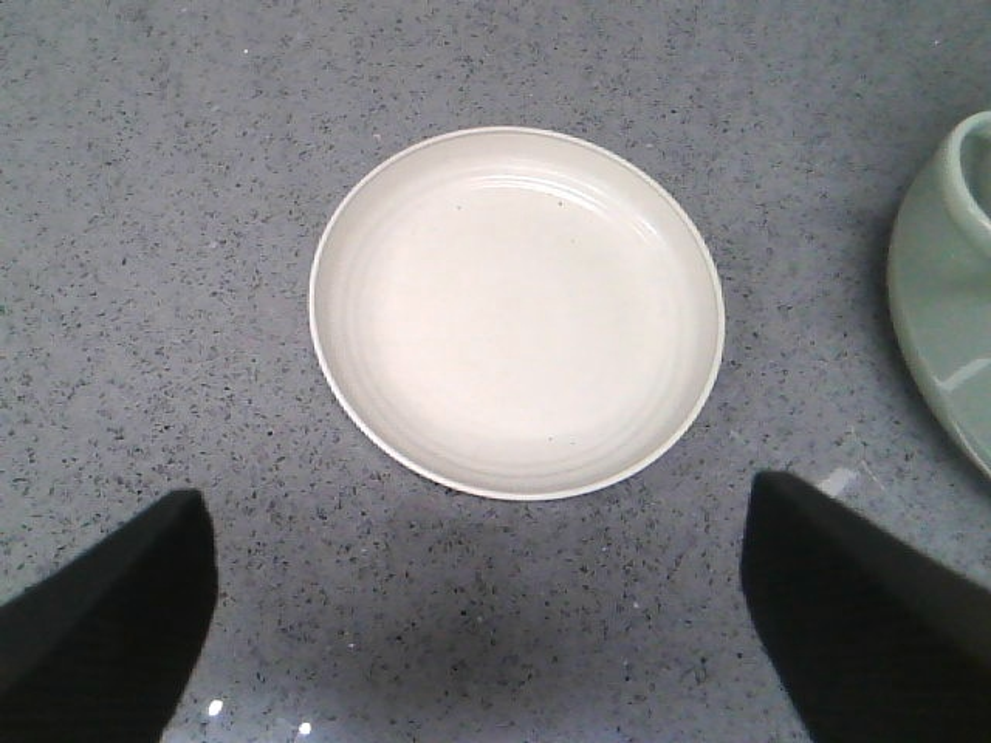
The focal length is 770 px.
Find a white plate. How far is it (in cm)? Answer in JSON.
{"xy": [517, 297], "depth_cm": 38.3}
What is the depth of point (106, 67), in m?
0.441
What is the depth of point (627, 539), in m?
0.346
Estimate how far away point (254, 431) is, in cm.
35.6
